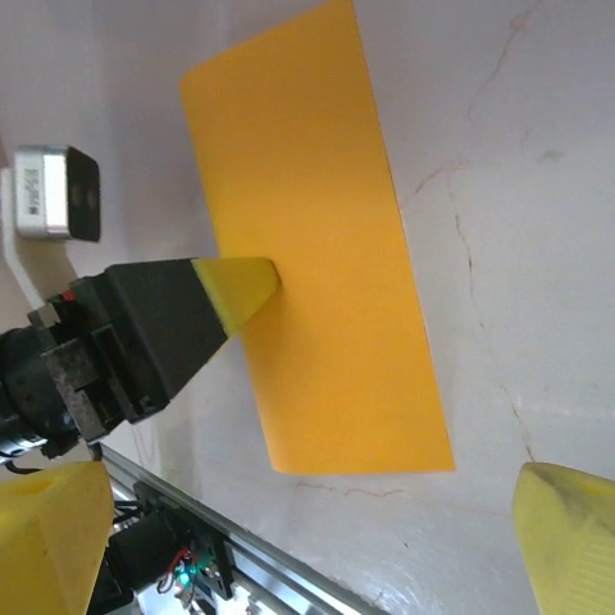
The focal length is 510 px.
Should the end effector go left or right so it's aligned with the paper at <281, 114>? left
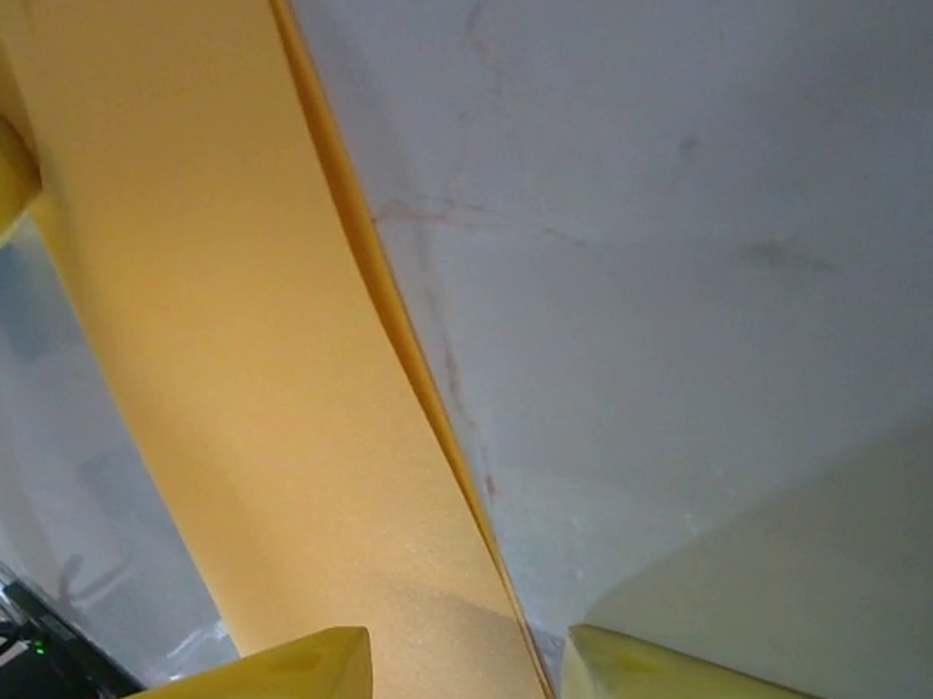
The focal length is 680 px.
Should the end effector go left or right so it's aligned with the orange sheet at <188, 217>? left
